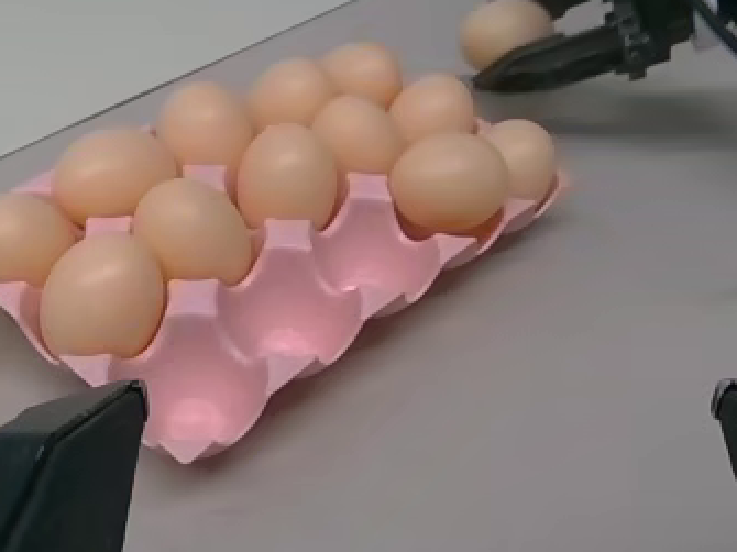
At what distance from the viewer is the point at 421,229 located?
0.339 m

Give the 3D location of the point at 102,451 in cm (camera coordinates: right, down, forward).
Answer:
(-2.7, 1.8, 8.7)

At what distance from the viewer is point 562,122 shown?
47.4cm

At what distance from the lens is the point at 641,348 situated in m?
0.347

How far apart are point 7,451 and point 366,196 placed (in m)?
0.267

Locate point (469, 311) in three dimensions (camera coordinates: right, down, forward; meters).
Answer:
(0.041, 0.015, 0.352)

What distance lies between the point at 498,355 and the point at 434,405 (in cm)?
3.9

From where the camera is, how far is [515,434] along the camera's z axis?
0.992 feet

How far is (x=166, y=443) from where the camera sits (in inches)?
9.68

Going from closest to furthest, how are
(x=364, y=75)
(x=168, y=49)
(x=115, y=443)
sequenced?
1. (x=115, y=443)
2. (x=364, y=75)
3. (x=168, y=49)

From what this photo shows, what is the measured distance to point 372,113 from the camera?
36.0cm

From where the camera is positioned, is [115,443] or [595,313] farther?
[595,313]

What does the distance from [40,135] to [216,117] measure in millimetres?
105

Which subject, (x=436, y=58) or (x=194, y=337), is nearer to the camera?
(x=194, y=337)

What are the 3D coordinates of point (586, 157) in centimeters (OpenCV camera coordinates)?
(11.0, -6.0, 45.1)

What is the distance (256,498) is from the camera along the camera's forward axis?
0.267 m

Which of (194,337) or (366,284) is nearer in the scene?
(194,337)

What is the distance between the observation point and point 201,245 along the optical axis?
0.960ft

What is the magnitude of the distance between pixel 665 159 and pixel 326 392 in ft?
0.813

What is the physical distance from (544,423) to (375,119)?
0.456ft

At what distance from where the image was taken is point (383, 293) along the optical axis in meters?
0.300

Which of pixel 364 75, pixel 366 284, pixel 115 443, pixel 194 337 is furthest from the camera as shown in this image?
pixel 364 75
